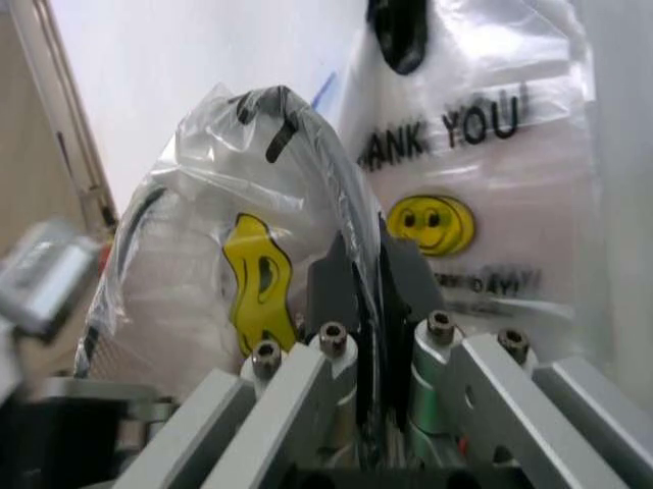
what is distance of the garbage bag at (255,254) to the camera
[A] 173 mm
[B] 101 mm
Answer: [A] 173 mm
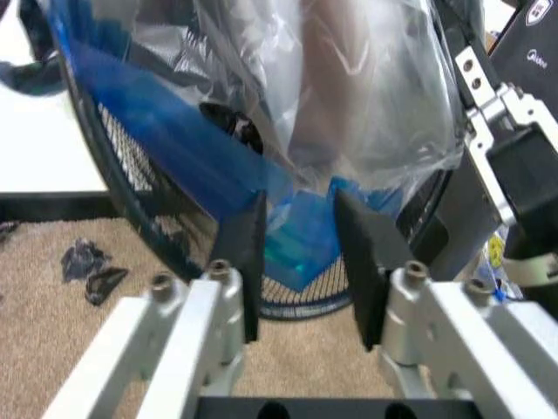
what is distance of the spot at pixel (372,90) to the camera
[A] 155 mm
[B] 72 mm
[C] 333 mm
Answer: [A] 155 mm
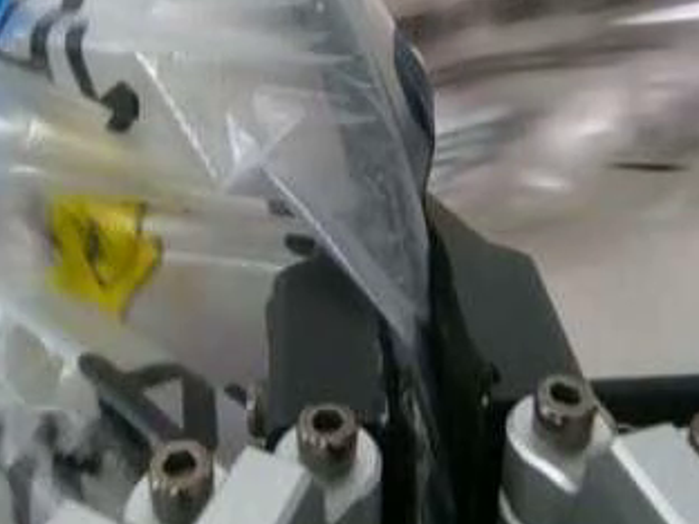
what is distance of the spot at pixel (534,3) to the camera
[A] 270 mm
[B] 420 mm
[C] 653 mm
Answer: [B] 420 mm
